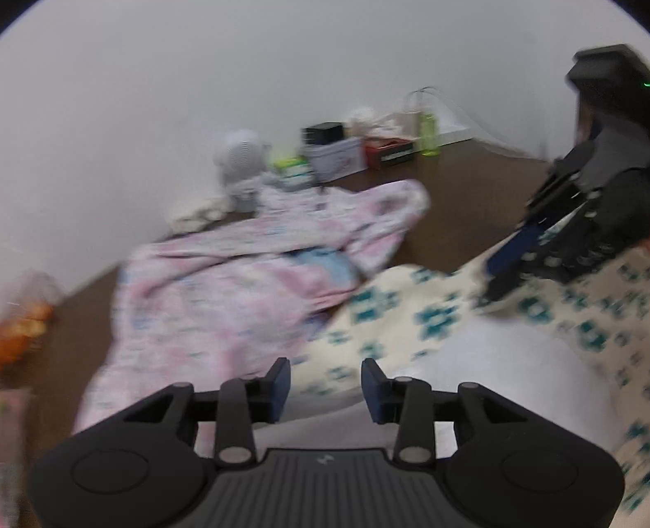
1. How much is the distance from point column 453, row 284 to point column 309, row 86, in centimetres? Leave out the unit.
46.7
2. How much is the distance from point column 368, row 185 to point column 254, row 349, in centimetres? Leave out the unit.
33.7
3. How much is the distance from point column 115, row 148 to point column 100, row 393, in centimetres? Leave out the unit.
38.8
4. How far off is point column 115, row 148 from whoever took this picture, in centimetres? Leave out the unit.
39.0
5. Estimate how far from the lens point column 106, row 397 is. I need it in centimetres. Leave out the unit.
19.1
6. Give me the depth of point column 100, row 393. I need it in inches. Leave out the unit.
7.7
